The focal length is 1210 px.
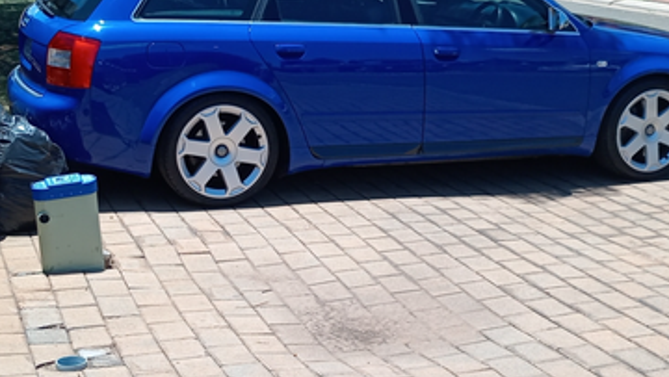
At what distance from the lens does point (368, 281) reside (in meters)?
5.95

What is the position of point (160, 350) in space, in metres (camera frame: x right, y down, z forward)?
(-0.72, 0.67, 5.01)

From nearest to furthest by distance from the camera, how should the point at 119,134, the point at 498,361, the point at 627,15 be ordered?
the point at 498,361, the point at 119,134, the point at 627,15

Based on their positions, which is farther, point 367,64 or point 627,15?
point 627,15

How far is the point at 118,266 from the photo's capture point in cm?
603

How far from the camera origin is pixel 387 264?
6.21 meters

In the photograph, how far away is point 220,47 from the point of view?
689cm

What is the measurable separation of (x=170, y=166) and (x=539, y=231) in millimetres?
2145

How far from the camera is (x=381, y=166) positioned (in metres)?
8.26

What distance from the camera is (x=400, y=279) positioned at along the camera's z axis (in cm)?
600

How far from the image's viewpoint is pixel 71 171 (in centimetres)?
739

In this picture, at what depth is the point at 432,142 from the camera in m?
7.47

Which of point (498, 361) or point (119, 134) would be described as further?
point (119, 134)

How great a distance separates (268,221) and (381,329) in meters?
1.71

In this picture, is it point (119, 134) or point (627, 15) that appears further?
point (627, 15)

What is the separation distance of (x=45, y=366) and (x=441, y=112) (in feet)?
11.1

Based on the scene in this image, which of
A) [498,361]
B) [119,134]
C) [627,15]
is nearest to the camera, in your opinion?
[498,361]

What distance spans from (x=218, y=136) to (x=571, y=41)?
237cm

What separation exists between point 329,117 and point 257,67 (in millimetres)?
541

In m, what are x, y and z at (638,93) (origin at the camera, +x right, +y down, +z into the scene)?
(1.97, -0.62, 7.90)

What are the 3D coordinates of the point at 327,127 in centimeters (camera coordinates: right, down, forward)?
(-4, -37, 719)

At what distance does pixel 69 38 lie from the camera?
6.80 m

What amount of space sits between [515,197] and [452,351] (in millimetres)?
2620
